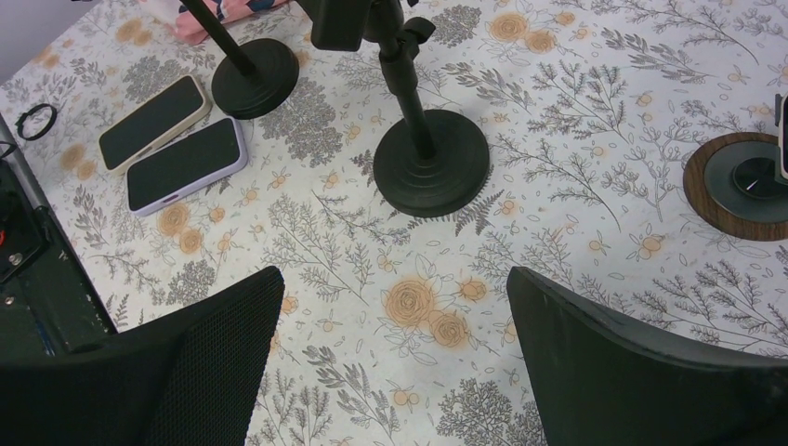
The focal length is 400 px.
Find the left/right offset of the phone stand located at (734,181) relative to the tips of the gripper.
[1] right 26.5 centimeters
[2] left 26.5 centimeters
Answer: 1
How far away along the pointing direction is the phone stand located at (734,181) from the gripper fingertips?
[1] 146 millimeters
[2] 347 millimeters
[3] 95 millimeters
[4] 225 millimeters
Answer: 1
